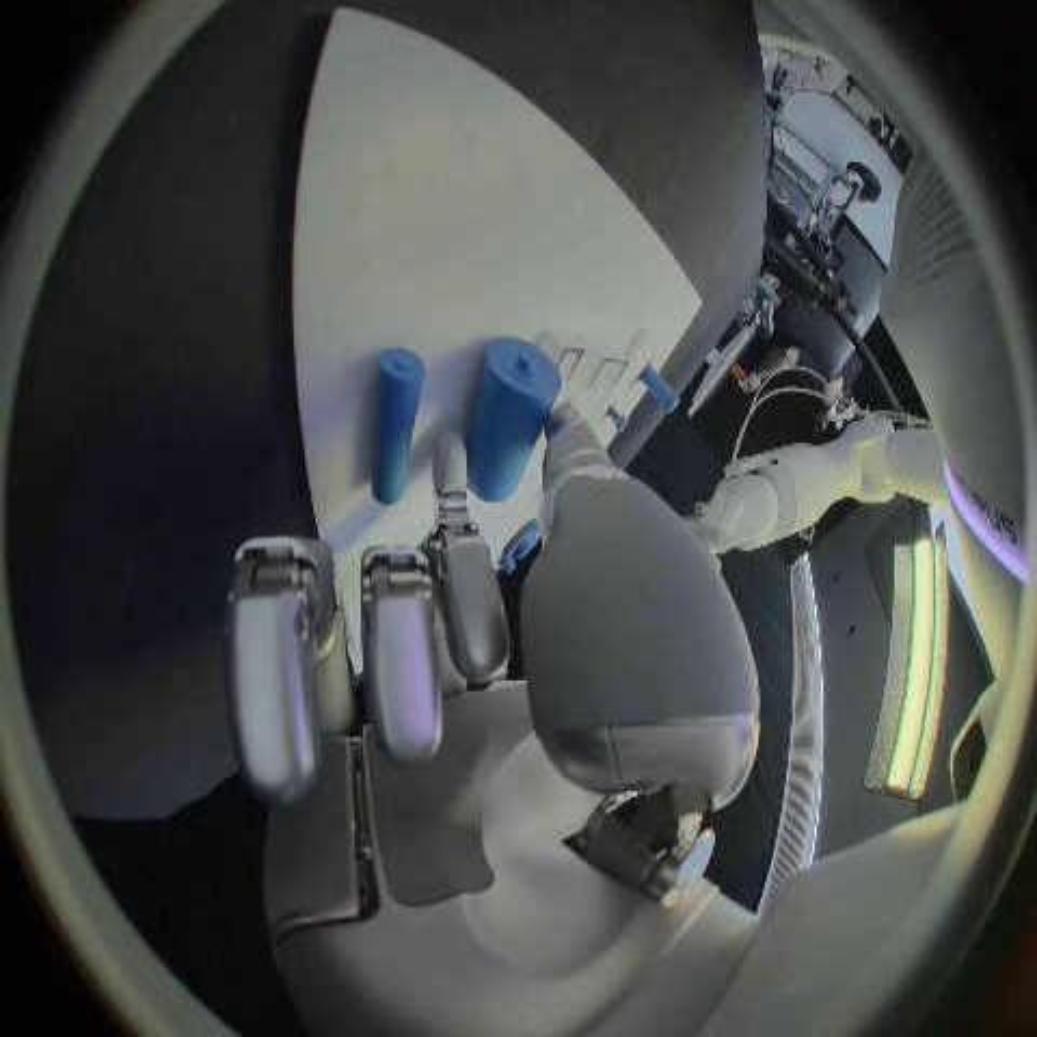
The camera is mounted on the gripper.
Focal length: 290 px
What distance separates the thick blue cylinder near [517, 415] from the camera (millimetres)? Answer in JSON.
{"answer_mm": 115}
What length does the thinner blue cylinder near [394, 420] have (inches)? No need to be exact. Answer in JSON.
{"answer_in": 2}
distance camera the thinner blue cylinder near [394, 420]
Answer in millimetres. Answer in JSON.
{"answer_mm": 87}
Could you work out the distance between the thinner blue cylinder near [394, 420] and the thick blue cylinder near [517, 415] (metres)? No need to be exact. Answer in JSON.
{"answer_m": 0.05}
